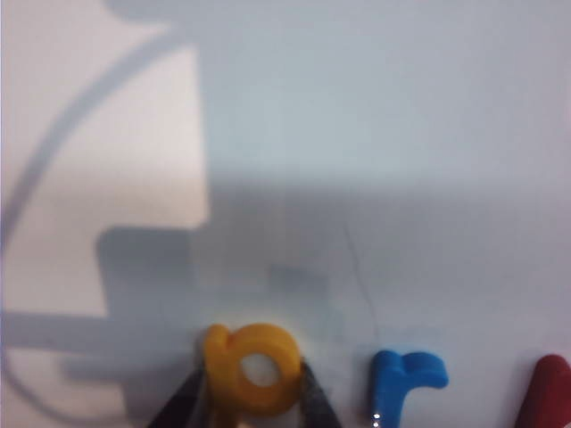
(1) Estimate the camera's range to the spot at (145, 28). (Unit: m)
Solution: It's about 0.075 meters away.
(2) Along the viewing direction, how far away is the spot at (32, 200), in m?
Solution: It's about 0.089 meters away.
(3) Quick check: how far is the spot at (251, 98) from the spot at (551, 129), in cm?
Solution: Close to 5.7 centimeters.
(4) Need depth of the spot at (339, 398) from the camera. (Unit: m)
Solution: The depth is 0.104 meters.
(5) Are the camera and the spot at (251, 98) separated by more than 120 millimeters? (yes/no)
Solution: no
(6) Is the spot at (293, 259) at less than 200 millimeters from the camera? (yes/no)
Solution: yes
